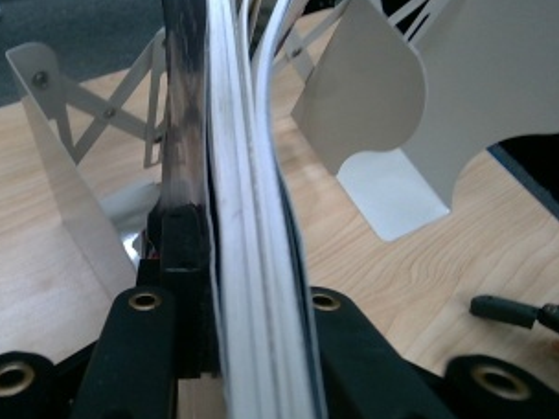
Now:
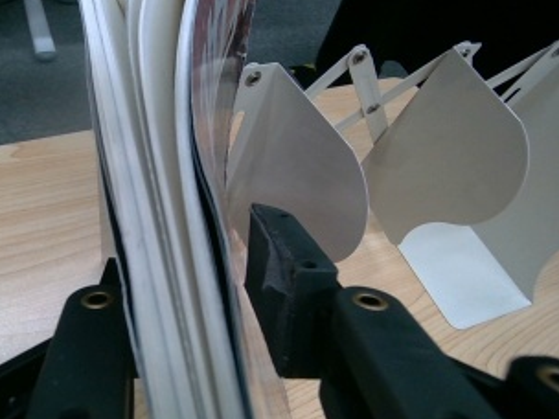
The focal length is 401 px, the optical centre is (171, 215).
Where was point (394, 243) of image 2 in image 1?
[332, 173]
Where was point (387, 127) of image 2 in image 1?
[313, 66]
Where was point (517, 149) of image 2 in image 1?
[412, 77]
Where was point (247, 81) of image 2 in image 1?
[161, 45]
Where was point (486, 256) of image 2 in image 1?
[413, 174]
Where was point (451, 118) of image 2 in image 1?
[361, 52]
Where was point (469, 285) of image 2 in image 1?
[398, 202]
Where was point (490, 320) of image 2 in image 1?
[414, 230]
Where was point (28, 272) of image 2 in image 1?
out of view
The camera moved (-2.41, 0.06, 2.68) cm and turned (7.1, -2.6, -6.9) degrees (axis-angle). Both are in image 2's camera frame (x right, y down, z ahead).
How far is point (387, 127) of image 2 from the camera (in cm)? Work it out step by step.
Same point in image 1: (313, 66)
Lens distortion: small
With the camera's turn undone = (313, 66) rotated by (-7.1, 2.6, 6.9) degrees = (342, 137)
Parallax in x = 342 - 387 = -45 px
Pixels from centre = 342 - 171 = 171 px
Depth = (focal length * move right - pixels from centre * move ahead) / parallax = (401 * (-2.41) - 171 * 2.68) / (-45) = (-966.41 - 458.28) / (-45) = -1424.69 / (-45) = 31.7 cm
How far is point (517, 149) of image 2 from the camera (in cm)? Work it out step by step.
Same point in image 1: (412, 77)
Lens distortion: small
With the camera's turn undone = (412, 77) rotated by (-7.1, 2.6, 6.9) degrees = (442, 158)
Parallax in x = 442 - 517 = -75 px
Pixels from centre = 442 - 171 = 271 px
Depth = (focal length * move right - pixels from centre * move ahead) / parallax = (401 * (-2.41) - 271 * 2.68) / (-75) = (-966.41 - 726.28) / (-75) = -1692.69 / (-75) = 22.6 cm
